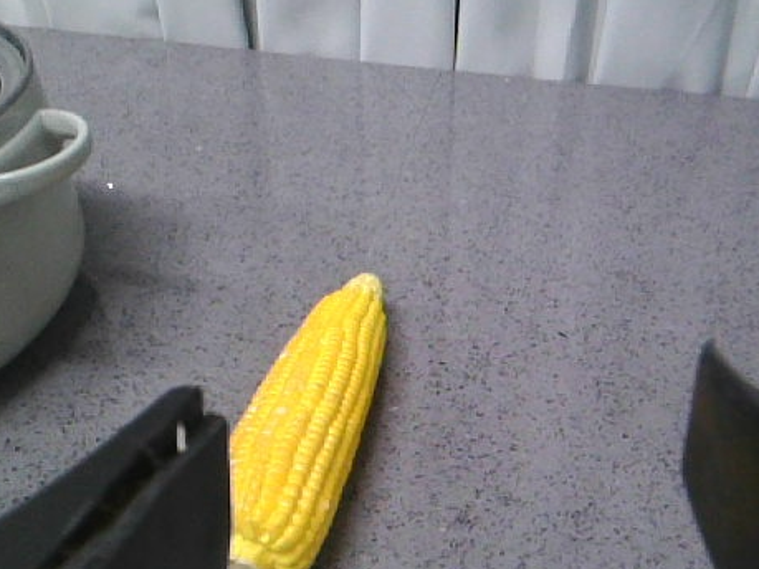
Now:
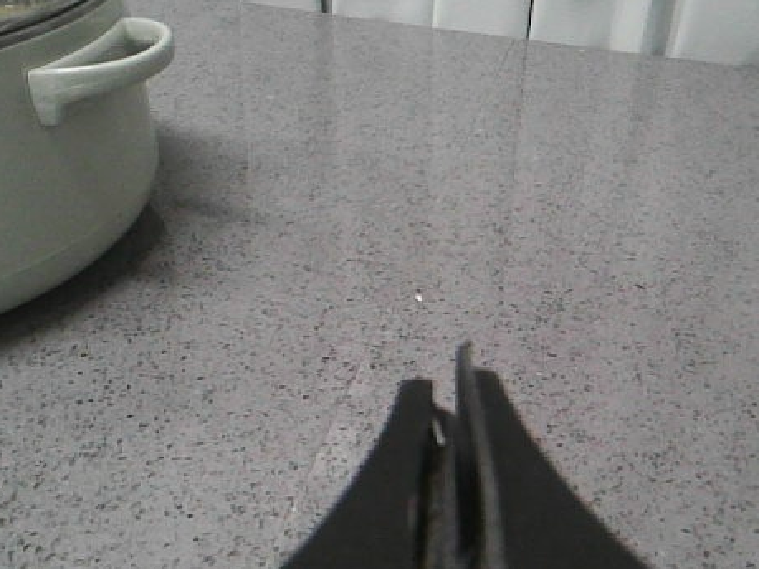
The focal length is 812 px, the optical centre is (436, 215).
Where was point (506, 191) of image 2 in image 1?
[435, 239]
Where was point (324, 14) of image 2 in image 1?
[251, 51]
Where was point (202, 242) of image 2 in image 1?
[133, 315]
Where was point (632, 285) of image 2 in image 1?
[556, 334]
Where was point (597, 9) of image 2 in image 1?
[520, 39]
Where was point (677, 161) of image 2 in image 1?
[598, 197]
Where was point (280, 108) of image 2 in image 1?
[209, 160]
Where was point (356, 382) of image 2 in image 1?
hidden
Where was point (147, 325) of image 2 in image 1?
[81, 411]
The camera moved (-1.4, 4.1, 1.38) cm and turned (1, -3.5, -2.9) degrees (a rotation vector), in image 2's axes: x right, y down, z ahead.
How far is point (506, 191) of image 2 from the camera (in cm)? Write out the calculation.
Same point in image 1: (435, 239)
Lens distortion: small
Without the rotation = (435, 239) rotated by (-1, 3.5, 2.9) degrees = (483, 254)
Parallax in y = 254 − 191 = 63 px
Pixels from centre = 254 − 215 = 39 px
Depth = (focal length × move down − pixels from centre × move ahead) ÷ parallax = (812 × 4.1 − 39 × 1.38) ÷ 63 = (3329.2 − 53.82) ÷ 63 = 3275.38 ÷ 63 = 52.0 cm
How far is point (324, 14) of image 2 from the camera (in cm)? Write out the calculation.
Same point in image 1: (251, 51)
Lens distortion: small
Without the rotation = (251, 51) rotated by (-1, 3.5, 2.9) degrees = (311, 60)
Parallax in y = 60 − 14 = 46 px
Pixels from centre = 60 − 215 = -155 px
Depth = (focal length × move down − pixels from centre × move ahead) ÷ parallax = (812 × 4.1 − (-155) × 1.38) ÷ 46 = (3329.2 − (-213.9)) ÷ 46 = 3543.1 ÷ 46 = 77.0 cm
